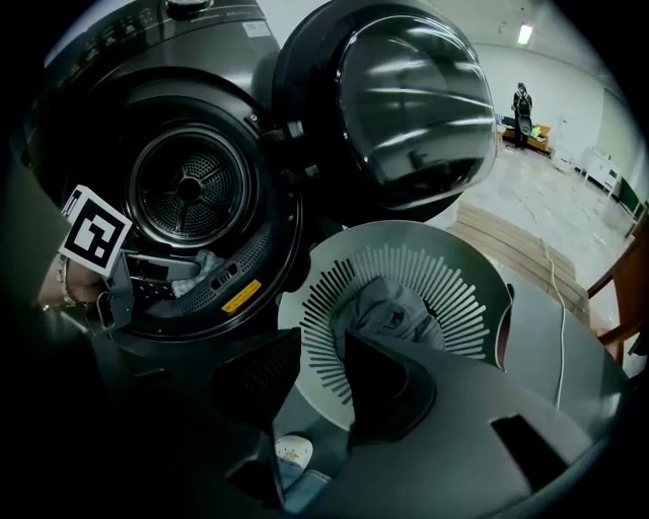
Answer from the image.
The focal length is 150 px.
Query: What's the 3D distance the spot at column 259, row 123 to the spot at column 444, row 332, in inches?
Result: Roughly 22.6 in in a straight line.
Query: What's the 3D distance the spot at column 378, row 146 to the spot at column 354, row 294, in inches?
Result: Roughly 14.6 in in a straight line.
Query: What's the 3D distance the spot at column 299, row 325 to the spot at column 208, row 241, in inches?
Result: Roughly 23.1 in in a straight line.
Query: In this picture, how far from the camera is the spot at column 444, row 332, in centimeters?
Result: Approximately 30.2 cm.
